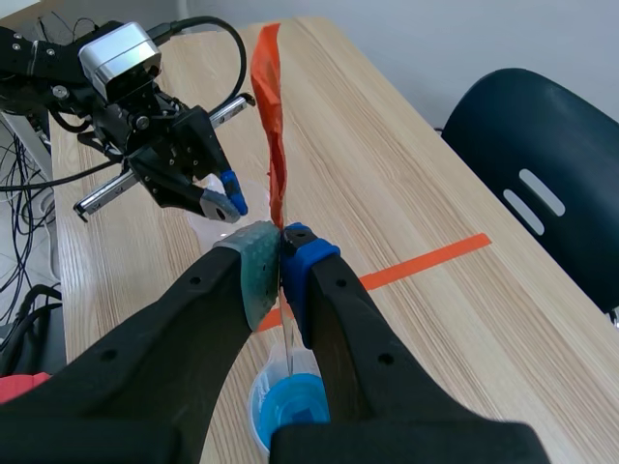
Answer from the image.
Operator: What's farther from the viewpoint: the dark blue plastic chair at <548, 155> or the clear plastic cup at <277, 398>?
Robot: The dark blue plastic chair.
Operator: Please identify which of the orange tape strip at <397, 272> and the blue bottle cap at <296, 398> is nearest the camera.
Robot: The blue bottle cap.
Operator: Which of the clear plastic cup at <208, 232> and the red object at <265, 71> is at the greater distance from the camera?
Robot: The clear plastic cup.
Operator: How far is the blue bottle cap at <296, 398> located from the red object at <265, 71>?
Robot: 33.7 centimetres.
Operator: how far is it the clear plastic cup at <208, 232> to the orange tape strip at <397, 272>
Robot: 25.6 centimetres.
